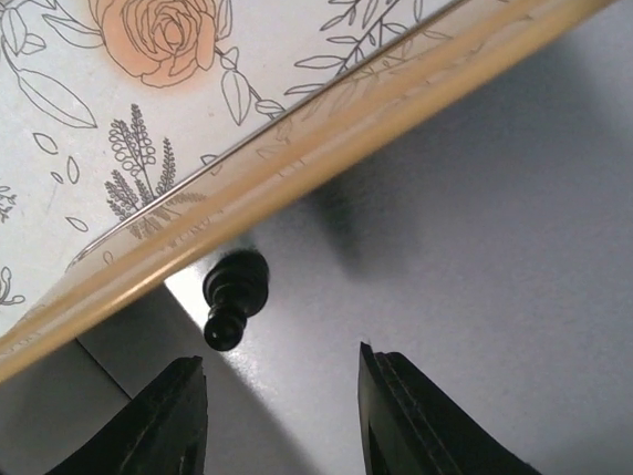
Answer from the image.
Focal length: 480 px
Q: whats the distance to the black pawn @ x=239, y=276 from the gripper fingers
Report lengths in inches. Roughly is fine.
A: 1 inch.
